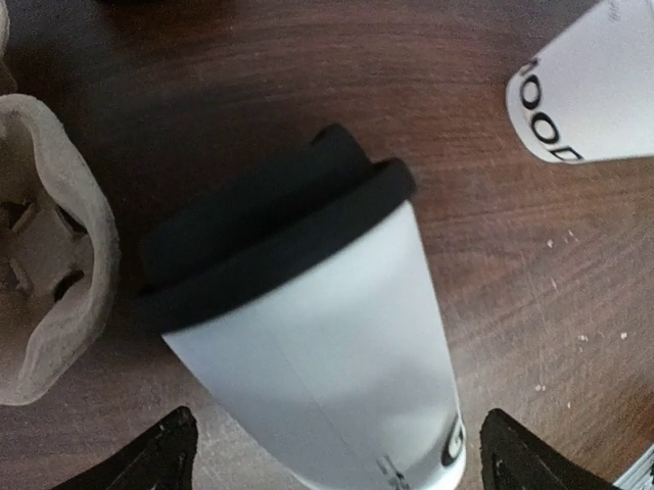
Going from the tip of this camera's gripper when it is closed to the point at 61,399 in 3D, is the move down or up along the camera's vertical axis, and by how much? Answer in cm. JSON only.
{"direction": "down", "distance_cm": 2.0}

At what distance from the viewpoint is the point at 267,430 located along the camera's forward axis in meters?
0.079

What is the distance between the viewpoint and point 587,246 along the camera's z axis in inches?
7.33

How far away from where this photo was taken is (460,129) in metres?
0.163

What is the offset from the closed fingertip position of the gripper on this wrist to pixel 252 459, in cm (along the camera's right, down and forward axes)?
(-4.2, 4.8, 5.2)

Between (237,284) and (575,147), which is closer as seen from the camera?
(237,284)

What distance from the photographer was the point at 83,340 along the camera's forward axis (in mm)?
90

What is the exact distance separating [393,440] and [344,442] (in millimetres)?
14

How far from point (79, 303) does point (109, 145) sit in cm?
7.7

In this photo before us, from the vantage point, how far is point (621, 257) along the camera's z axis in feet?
0.645

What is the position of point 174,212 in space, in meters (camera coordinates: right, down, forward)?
(-0.070, -0.018, 0.136)

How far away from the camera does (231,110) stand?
140mm

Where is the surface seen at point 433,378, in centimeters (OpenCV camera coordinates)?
(2.6, 3.3, 8.7)

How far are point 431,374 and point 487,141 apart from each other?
0.136 m

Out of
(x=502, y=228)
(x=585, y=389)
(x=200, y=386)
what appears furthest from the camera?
(x=585, y=389)

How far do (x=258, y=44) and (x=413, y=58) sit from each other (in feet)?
0.260

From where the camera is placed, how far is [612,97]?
99mm

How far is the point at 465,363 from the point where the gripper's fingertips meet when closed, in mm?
100

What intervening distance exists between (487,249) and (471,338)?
47 mm

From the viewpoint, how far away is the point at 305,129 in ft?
0.482

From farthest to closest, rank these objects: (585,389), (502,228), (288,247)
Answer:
(585,389), (502,228), (288,247)

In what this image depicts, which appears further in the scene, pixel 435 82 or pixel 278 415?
pixel 435 82

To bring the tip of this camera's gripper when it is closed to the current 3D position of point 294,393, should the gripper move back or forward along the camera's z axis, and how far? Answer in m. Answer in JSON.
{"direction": "back", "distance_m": 0.021}

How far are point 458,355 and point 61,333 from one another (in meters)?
0.176

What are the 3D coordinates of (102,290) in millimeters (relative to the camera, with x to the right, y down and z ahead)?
(-74, 11, 91)

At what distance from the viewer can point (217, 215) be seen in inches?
2.75
